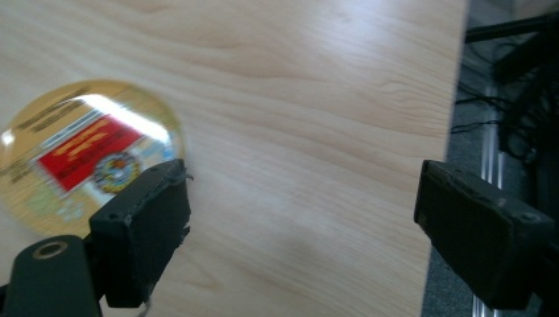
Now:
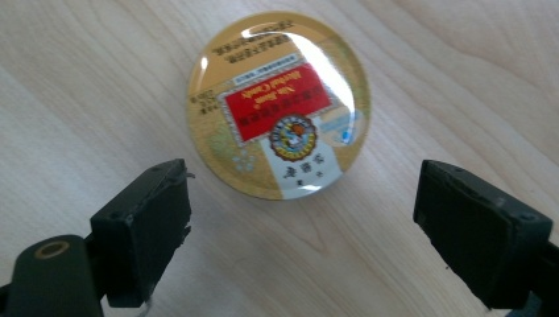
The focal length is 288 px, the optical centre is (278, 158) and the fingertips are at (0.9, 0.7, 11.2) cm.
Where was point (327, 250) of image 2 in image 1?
[218, 282]
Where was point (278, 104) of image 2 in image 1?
[93, 150]
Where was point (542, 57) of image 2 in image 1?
[321, 64]
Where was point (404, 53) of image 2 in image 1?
[215, 92]
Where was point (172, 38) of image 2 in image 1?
out of view
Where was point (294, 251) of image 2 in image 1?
[182, 300]
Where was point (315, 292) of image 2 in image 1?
out of view
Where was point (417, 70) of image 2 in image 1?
[231, 99]
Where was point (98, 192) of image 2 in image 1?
out of view
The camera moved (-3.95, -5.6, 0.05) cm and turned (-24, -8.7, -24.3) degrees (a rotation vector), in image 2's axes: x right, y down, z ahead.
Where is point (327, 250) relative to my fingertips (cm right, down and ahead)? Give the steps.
In image 1: (218, 282)
Lens distortion: small
Corrected for the turn = (218, 282) rotated by (24, 8.7, 24.3) degrees = (247, 133)
Disparity in y = 133 − 250 = -117 px
Pixels from centre = 133 − 158 = -25 px
Depth = (focal length × move down − pixels from centre × move ahead) / disparity = (288 × (-5.6) − (-25) × 0.05) / (-117) = (-1612.8 − (-1.25)) / (-117) = -1611.55 / (-117) = 13.8 cm
Right of the camera = (x − centre x) × depth / focal length = (327 − 278) × 13.8 / 288 = 2.3 cm
Down from the camera = (y − centre y) × depth / focal length = (250 − 158) × 13.8 / 288 = 4.4 cm
Offset = (right, down, depth) − fingertips = (2.3, 4.4, 13.8) − (0.9, 0.7, 11.2) = (1.4, 3.7, 2.6) cm
Between the fingers? no
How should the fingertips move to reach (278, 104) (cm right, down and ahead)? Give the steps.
In image 1: (93, 150)
Lens distortion: small
Corrected for the turn = (93, 150) rotated by (24, 8.7, 24.3) degrees = (172, -47)
Disparity in y = -47 − 104 = -151 px
Pixels from centre = -47 − 158 = -205 px
Depth = (focal length × move down − pixels from centre × move ahead) / disparity = (288 × (-5.6) − (-205) × 0.05) / (-151) = (-1612.8 − (-10.25)) / (-151) = -1602.55 / (-151) = 10.6 cm
Right of the camera = (x − centre x) × depth / focal length = (278 − 278) × 10.6 / 288 = 0.0 cm
Down from the camera = (y − centre y) × depth / focal length = (104 − 158) × 10.6 / 288 = -2.0 cm
Offset = (right, down, depth) − fingertips = (0.0, -2.0, 10.6) − (0.9, 0.7, 11.2) = (-0.9, -2.7, -0.6) cm
Between the fingers? no
